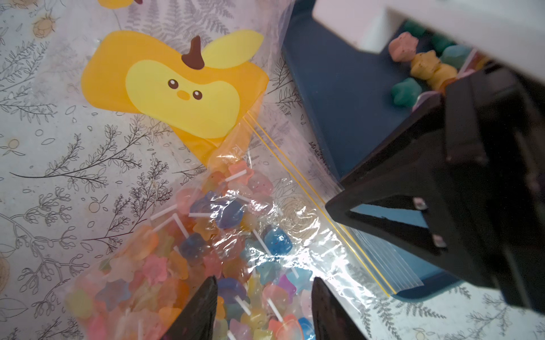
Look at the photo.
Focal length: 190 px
* **required lateral move for the ziploc bag at pixel (156, 58):** Left
* **required lateral move for the blue tray at pixel (345, 80):** Right
* **forward gripper travel left to the ziploc bag at pixel (156, 58):** 105 mm
* **the blue tray at pixel (345, 80) along-axis offset from the gripper tips:** 135 mm
* **EE vertical move in image to aim at the blue tray at pixel (345, 80):** Up
* **wrist frame vert delta from the gripper axis to the ziploc bag at pixel (156, 58):** Up by 97 mm
